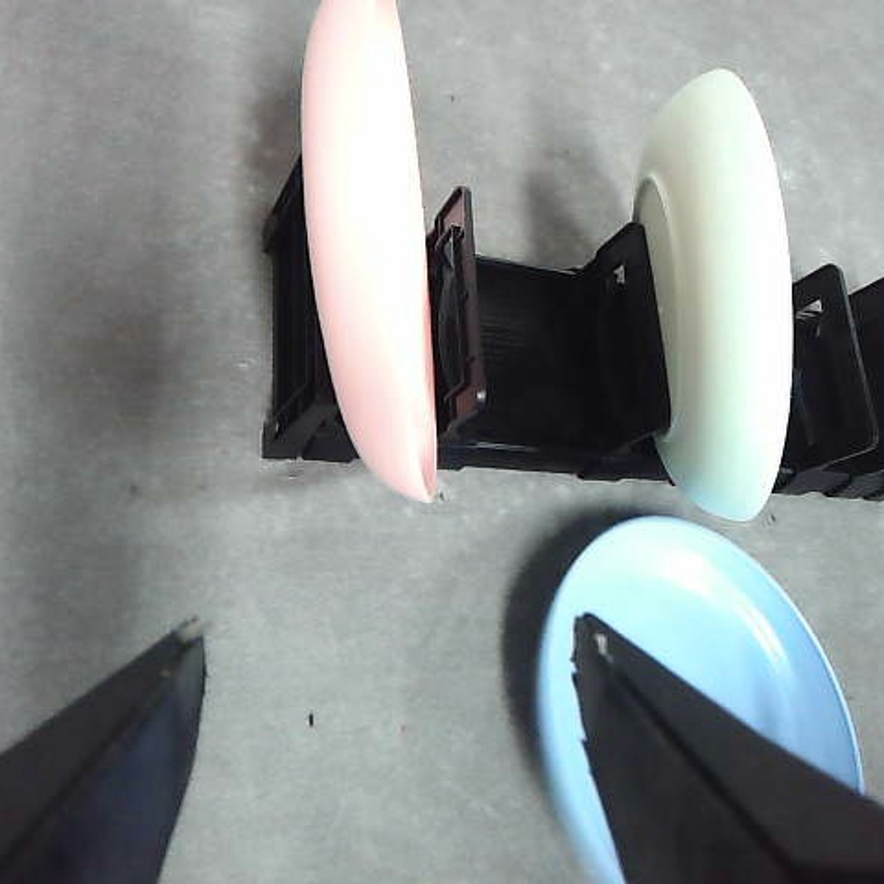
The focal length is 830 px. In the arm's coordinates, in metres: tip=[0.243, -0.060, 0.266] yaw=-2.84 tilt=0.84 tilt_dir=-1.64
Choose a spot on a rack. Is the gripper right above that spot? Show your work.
Rack: pixel (525, 378)
Spot straight below the gripper: (170, 748)
Error right in the picture ≈ 0.163 m
Error up in the picture ≈ 0.184 m
Picture right, in the arm's axes = (cos(yaw), sin(yaw)) = (cos(-2.84), sin(-2.84)) = (-0.955, -0.297)
Picture up, in the arm's axes = (-sin(yaw), cos(yaw)) = (0.297, -0.955)
Move = error right × picture right + error up × picture up = 0.163 × (-0.955, -0.297) + 0.184 × (0.297, -0.955) = (-0.101, -0.224) m
New position = tip + move = (0.243, -0.060) + (-0.101, -0.224) = (0.142, -0.284) m
Length of the move = √((-0.101)² + (-0.224)²) = 0.246 m
Lined up (within 0.02 m)? 0.246 ≥ 0.02, so no
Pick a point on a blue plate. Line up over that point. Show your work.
Blue plate: pixel (709, 645)
Spot straight below the gripper: (170, 748)
Error right in the picture ≈ 0.266 m
Error up in the picture ≈ 0.053 m
Picture right, in the arm's axes = (cos(yaw), sin(yaw)) = (cos(-2.84), sin(-2.84)) = (-0.955, -0.297)
Picture up, in the arm's axes = (-sin(yaw), cos(yaw)) = (0.297, -0.955)
Move = error right × picture right + error up × picture up = 0.266 × (-0.955, -0.297) + 0.053 × (0.297, -0.955) = (-0.238, -0.130) m
New position = tip + move = (0.243, -0.060) + (-0.238, -0.130) = (0.005, -0.190) m
Length of the move = √((-0.238)² + (-0.130)²) = 0.271 m
Lined up before the move (within 0.02 m)? 0.271 ≥ 0.02, so no
